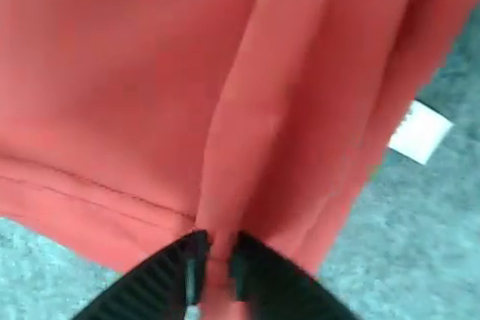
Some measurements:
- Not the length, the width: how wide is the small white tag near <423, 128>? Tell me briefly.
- 1.2 cm wide.
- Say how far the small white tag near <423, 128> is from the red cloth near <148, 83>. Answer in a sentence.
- It's about 8.0 cm.
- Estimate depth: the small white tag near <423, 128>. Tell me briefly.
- Estimated at 13.1 cm.
